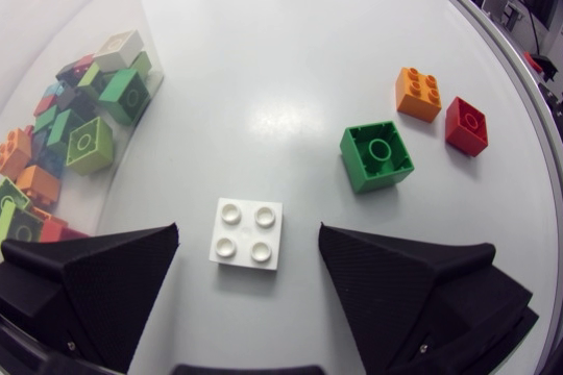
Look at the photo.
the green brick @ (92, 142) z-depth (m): 0.123
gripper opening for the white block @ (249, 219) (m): 0.030
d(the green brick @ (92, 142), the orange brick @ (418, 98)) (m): 0.214
